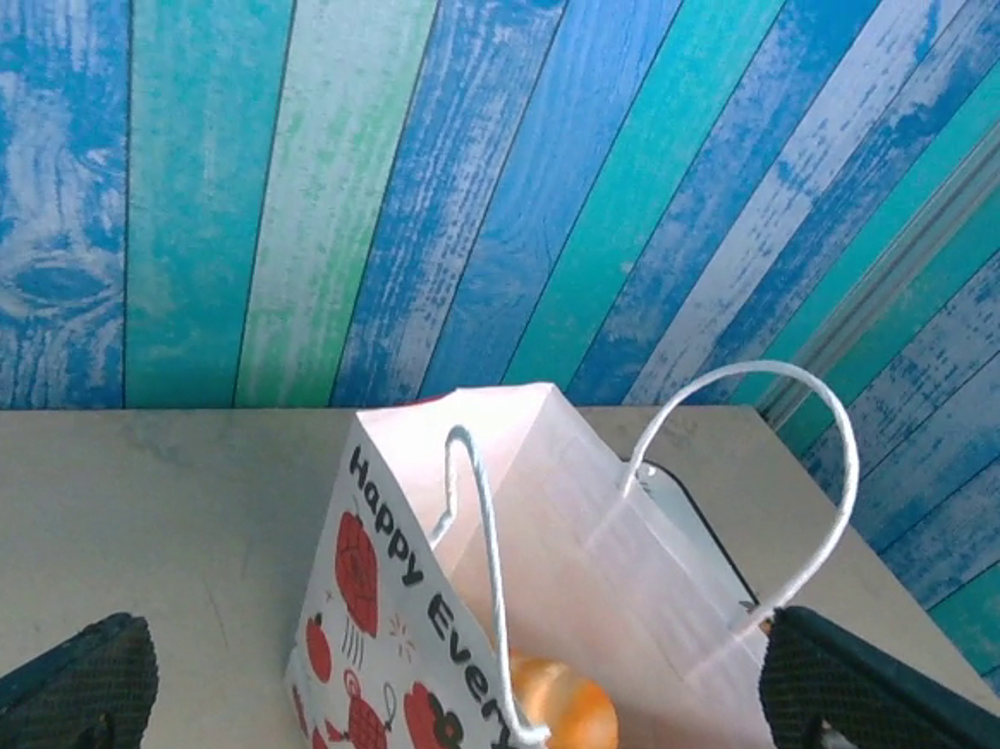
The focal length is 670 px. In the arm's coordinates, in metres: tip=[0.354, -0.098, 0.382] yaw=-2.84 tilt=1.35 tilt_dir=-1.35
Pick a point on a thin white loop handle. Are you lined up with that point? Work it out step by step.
Thin white loop handle: pixel (528, 734)
Going straight down, the gripper lands: below the picture
Error right in the picture ≈ 0.059 m
Error up in the picture ≈ 0.041 m
Picture right, in the arm's axes = (cos(yaw), sin(yaw)) = (cos(-2.84), sin(-2.84)) = (-0.955, -0.297)
Picture up, in the arm's axes = (-sin(yaw), cos(yaw)) = (0.297, -0.955)
Move = error right * picture right + error up * picture up = 0.059 * (-0.955, -0.297) + 0.041 * (0.297, -0.955) = (-0.044, -0.057) m
Goal = tip + move = (0.354, -0.098) + (-0.044, -0.057) = (0.310, -0.155) m
Length of the move = sqrt((-0.044)^2 + (-0.057)^2) = 0.072 m
Lined up (within 0.02 m)? 0.072 >= 0.02, so no
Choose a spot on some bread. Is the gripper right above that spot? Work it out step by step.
Bread: pixel (559, 700)
Going straight down, the gripper lands: below the picture
Error right in the picture ≈ 0.106 m
Error up in the picture ≈ 0.091 m
Picture right, in the arm's axes = (cos(yaw), sin(yaw)) = (cos(-2.84), sin(-2.84)) = (-0.955, -0.297)
Picture up, in the arm's axes = (-sin(yaw), cos(yaw)) = (0.297, -0.955)
Move = error right * picture right + error up * picture up = 0.106 * (-0.955, -0.297) + 0.091 * (0.297, -0.955) = (-0.074, -0.118) m
Goal = tip + move = (0.354, -0.098) + (-0.074, -0.118) = (0.280, -0.216) m
Length of the move = sqrt((-0.074)^2 + (-0.118)^2) = 0.139 m
Lined up (within 0.02 m)? 0.139 >= 0.02, so no
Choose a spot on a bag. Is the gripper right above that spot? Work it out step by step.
Bag: pixel (590, 579)
Going straight down, the gripper lands: below the picture
Error right in the picture ≈ 0.129 m
Error up in the picture ≈ 0.156 m
Picture right, in the arm's axes = (cos(yaw), sin(yaw)) = (cos(-2.84), sin(-2.84)) = (-0.955, -0.297)
Picture up, in the arm's axes = (-sin(yaw), cos(yaw)) = (0.297, -0.955)
Move = error right * picture right + error up * picture up = 0.129 * (-0.955, -0.297) + 0.156 * (0.297, -0.955) = (-0.077, -0.187) m
Goal = tip + move = (0.354, -0.098) + (-0.077, -0.187) = (0.277, -0.285) m
Length of the move = sqrt((-0.077)^2 + (-0.187)^2) = 0.202 m
Lined up (within 0.02 m)? 0.202 >= 0.02, so no
